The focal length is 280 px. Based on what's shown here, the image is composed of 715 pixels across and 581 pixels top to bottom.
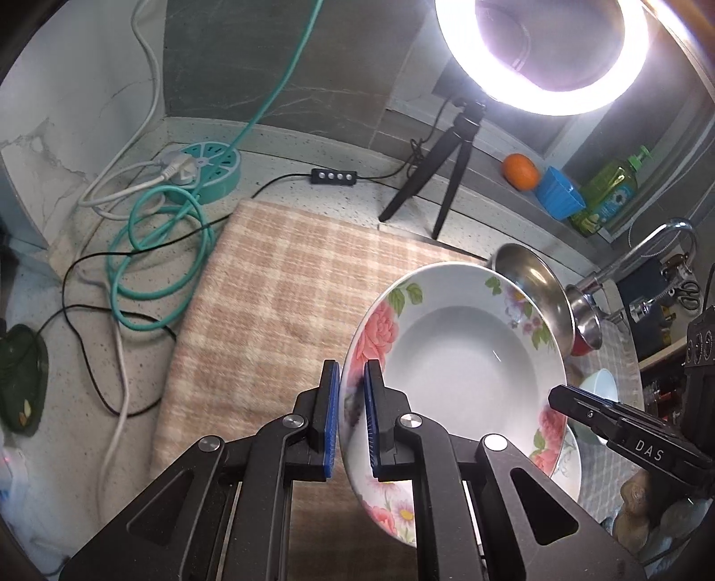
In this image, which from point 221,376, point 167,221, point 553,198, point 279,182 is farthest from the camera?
point 553,198

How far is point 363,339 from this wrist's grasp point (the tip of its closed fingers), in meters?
0.02

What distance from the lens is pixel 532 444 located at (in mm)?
143

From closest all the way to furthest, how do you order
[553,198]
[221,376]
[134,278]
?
[221,376] → [134,278] → [553,198]

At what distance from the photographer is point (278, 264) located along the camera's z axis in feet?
0.84

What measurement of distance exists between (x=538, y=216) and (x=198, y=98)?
0.65 metres

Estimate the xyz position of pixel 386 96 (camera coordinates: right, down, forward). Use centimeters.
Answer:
(4.7, -27.4, 30.3)

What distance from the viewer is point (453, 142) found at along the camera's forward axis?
27.0cm

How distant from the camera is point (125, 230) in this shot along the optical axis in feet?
0.81

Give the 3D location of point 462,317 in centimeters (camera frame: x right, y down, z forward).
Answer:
(7.3, 1.4, 17.2)

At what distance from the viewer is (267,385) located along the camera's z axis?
201 mm

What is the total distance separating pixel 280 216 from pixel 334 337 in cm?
14.5

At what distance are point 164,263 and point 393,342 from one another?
10.26 inches

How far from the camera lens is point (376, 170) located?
0.40 m

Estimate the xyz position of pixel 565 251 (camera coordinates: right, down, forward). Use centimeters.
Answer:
(49.0, -10.3, 48.7)

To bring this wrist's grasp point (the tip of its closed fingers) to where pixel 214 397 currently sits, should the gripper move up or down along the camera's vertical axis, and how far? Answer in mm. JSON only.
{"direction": "down", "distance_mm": 44}

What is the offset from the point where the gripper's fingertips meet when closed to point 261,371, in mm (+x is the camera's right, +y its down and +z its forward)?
(-72, 25, 74)

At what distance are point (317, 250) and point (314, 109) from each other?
0.23m

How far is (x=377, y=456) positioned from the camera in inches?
2.70

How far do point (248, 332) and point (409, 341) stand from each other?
13.4cm

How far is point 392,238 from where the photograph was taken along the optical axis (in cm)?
32.1

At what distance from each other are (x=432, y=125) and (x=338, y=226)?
31.8 cm

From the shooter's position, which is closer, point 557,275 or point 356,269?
point 356,269

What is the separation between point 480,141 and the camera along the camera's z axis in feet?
1.43

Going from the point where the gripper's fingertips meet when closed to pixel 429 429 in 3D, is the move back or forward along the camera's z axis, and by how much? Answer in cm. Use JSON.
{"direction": "back", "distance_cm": 5.8}

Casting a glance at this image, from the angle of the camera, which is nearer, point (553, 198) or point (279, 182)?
point (279, 182)
